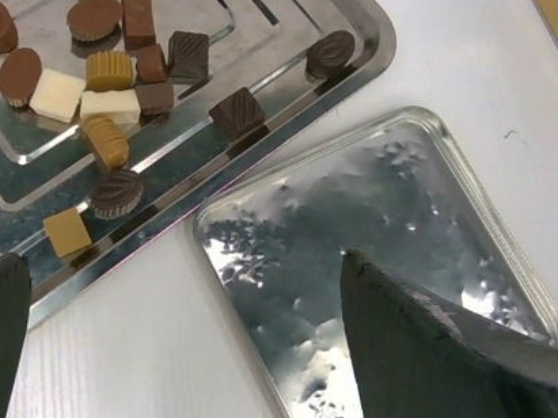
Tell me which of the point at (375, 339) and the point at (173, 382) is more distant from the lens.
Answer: the point at (173, 382)
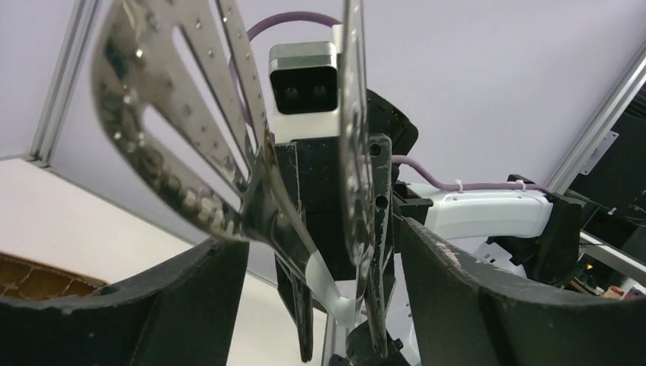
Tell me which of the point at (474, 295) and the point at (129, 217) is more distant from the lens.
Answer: the point at (129, 217)
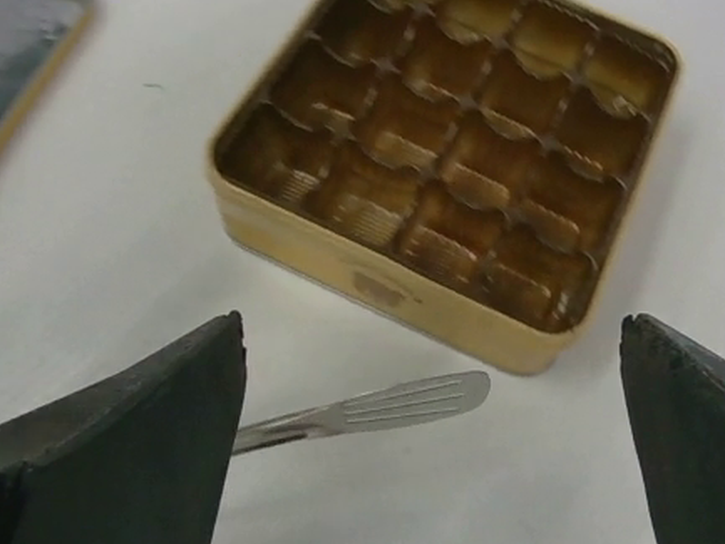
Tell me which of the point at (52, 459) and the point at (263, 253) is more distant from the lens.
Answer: the point at (263, 253)
